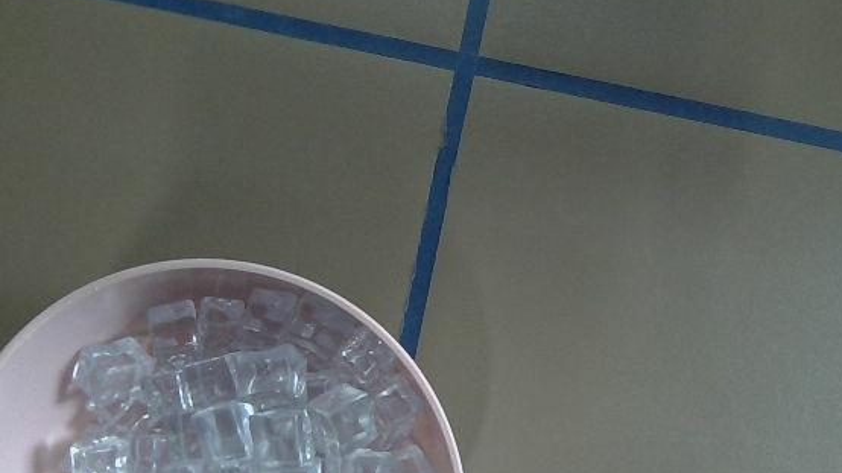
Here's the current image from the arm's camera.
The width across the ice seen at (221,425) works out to two centimetres.
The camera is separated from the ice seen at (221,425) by thirty-one centimetres.
